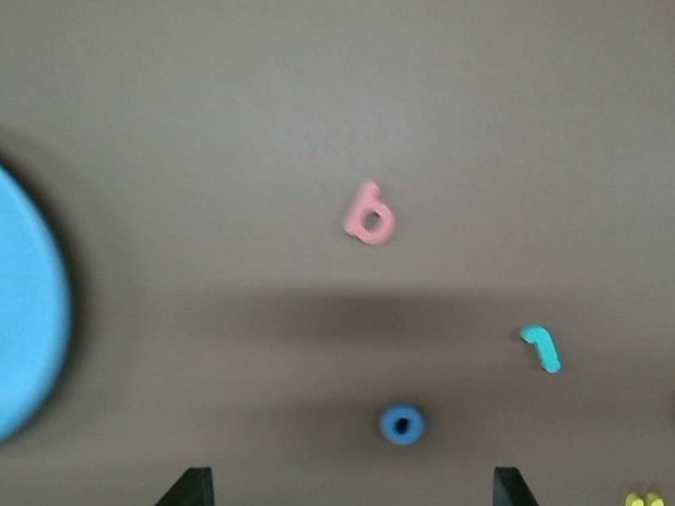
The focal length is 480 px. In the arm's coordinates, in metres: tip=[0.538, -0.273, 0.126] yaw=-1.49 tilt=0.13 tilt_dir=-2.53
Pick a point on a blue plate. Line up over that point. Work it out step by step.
Blue plate: at (27, 276)
Going straight down, the gripper lands at: (352, 354)
Error right in the picture ≈ -0.182 m
Error up in the picture ≈ 0.055 m
Picture right, in the arm's axes = (cos(yaw), sin(yaw)) = (cos(-1.49), sin(-1.49)) = (0.081, -0.997)
Picture up, in the arm's axes = (-sin(yaw), cos(yaw)) = (0.997, 0.081)
Move = error right × picture right + error up × picture up = -0.182 × (0.081, -0.997) + 0.055 × (0.997, 0.081) = (0.040, 0.186) m
Target = tip + move = (0.538, -0.273) + (0.040, 0.186) = (0.578, -0.087) m
Length of the move = √(0.040² + 0.186²) = 0.190 m
Lined up to begin with (within 0.02 m)? 0.190 ≥ 0.02, so no
